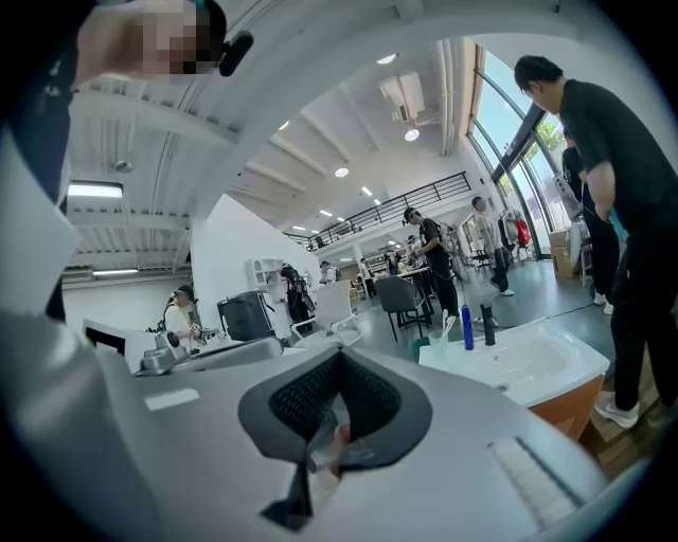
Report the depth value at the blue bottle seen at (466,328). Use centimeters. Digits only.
49

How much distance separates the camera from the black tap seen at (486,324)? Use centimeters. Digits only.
46

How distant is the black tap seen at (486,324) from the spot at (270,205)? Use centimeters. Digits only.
889

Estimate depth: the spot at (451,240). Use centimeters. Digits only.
169

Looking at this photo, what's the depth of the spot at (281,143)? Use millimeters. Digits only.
4342

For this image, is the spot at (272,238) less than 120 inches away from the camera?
No.

